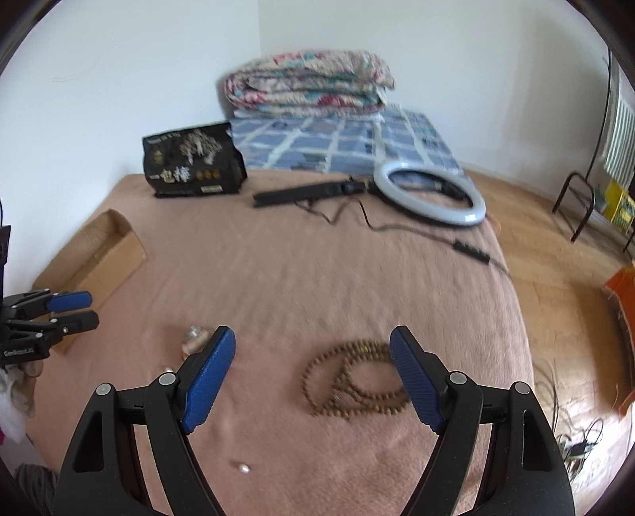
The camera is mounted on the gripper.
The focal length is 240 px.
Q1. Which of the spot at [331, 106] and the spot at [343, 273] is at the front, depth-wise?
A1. the spot at [343, 273]

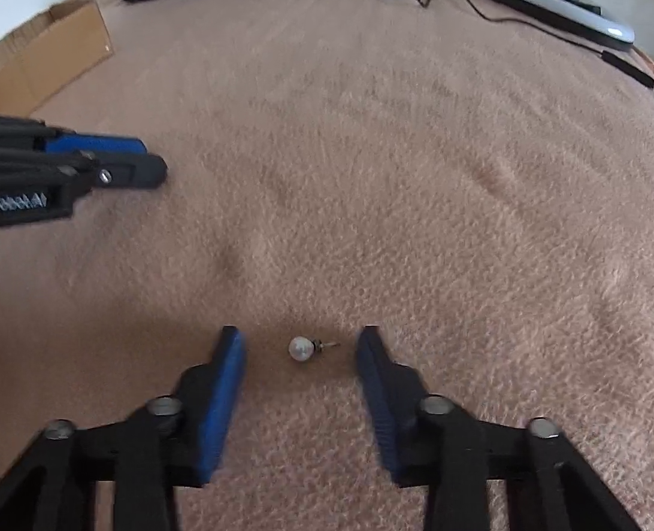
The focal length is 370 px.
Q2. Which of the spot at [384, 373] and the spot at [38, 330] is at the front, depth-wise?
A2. the spot at [384, 373]

